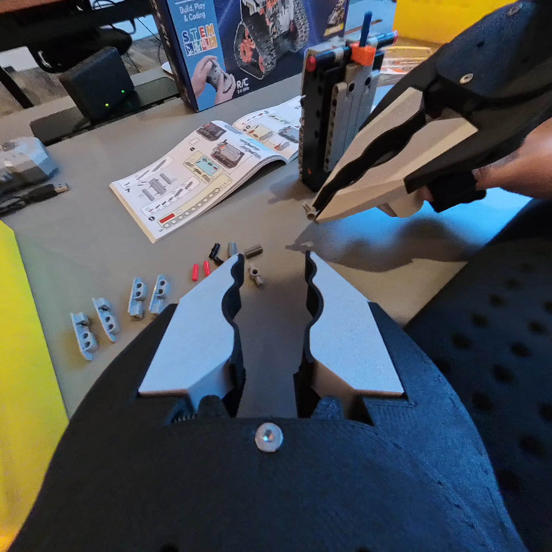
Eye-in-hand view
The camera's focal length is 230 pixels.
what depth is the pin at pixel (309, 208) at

7.1 inches

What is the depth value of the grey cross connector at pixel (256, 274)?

7.6 inches

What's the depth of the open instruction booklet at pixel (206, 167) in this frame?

10.7 inches

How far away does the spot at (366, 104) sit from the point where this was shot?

7.6 inches

